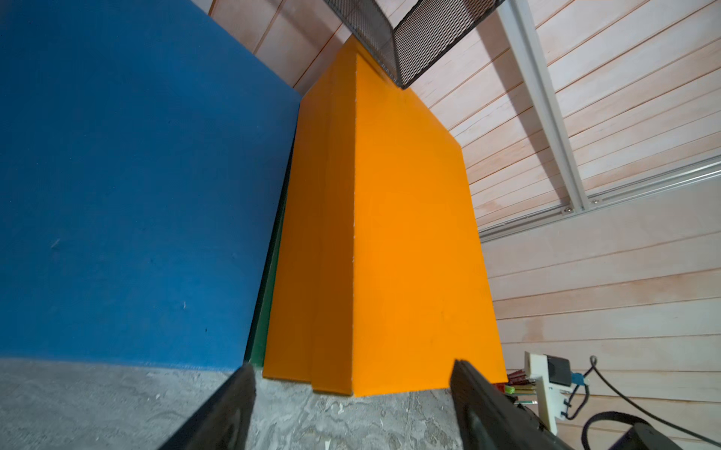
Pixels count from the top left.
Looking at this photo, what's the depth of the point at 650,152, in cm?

It's about 56.7 cm away.

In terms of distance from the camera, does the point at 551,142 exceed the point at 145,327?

yep

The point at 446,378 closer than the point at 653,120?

yep

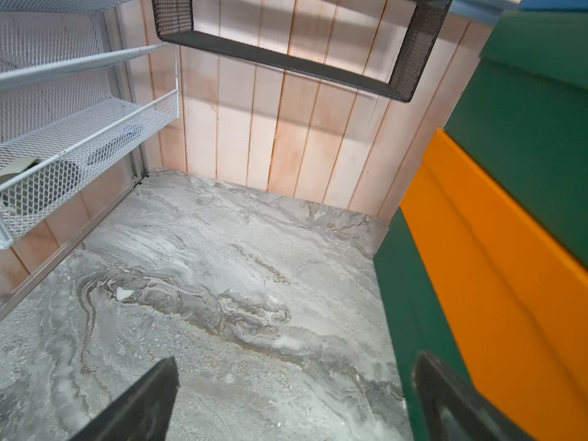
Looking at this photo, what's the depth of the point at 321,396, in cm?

It's about 28.5 cm away.

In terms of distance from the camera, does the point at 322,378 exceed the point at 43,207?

yep

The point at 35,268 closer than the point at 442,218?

nope

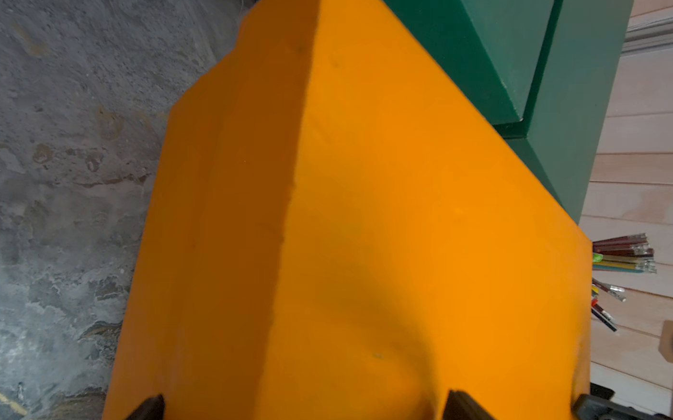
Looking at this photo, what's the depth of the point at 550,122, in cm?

It's about 28.4 cm away.

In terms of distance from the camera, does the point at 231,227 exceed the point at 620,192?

nope

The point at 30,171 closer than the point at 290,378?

nope

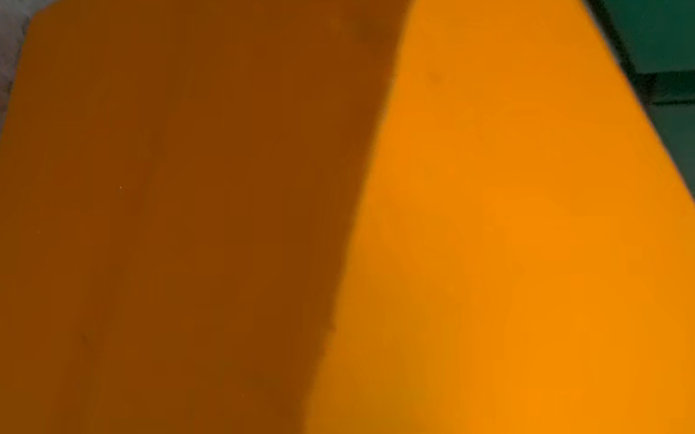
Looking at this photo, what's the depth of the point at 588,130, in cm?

It's about 11.0 cm away.

